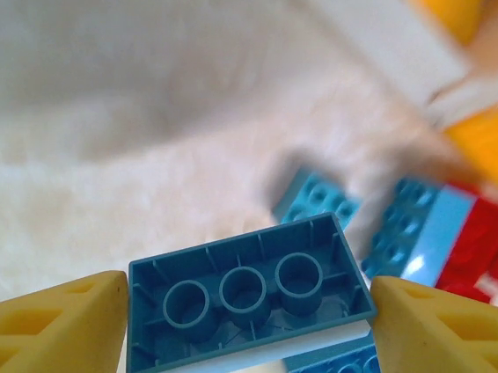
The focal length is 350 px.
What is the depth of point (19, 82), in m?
0.164
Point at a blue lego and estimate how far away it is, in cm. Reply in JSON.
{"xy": [229, 300], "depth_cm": 9.5}
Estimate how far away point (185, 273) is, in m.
0.102
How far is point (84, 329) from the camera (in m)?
0.069
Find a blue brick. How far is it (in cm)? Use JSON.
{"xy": [426, 215], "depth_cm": 16.9}
